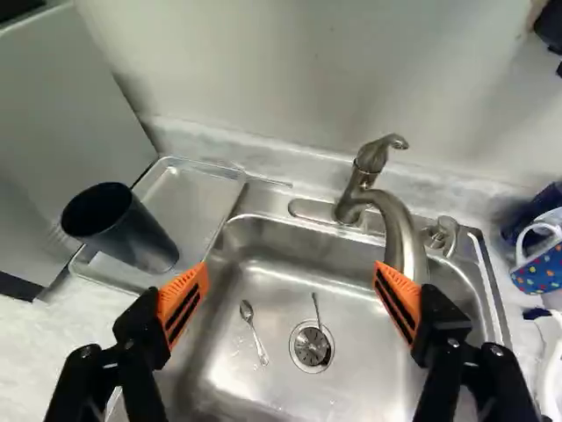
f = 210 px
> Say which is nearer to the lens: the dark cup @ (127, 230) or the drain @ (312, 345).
the dark cup
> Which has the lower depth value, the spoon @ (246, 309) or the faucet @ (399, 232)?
the faucet
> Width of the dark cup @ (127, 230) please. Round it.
9 cm
